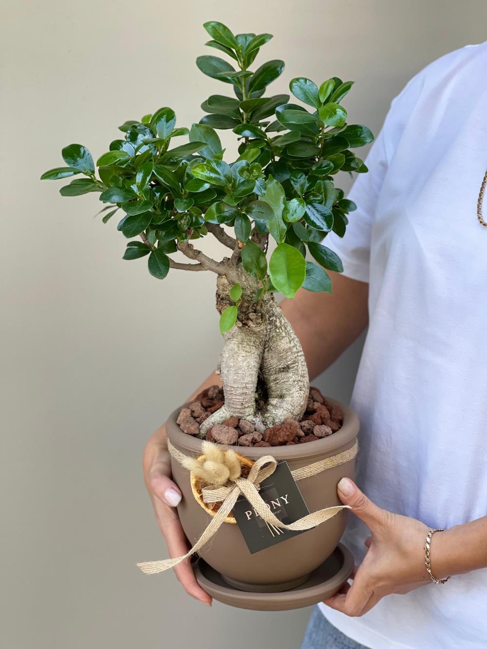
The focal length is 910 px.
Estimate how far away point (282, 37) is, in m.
1.251
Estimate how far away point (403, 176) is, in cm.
107.6
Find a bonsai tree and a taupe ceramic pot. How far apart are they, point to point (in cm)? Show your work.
Bonsai tree: pixel (239, 203), depth ≈ 81.5 cm
Taupe ceramic pot: pixel (290, 551), depth ≈ 89.5 cm
Offset across the image ≈ 33.4 cm
Depth offset = 89.5 − 81.5 = 8.0 cm
Distance = √(offset across the image² + depth offset²) = √(33.4² + 8.0²) = 34.3 cm
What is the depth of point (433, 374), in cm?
100.0
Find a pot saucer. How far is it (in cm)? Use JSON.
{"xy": [285, 599], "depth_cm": 90.9}
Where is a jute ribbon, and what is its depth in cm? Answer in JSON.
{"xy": [254, 499], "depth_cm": 85.0}
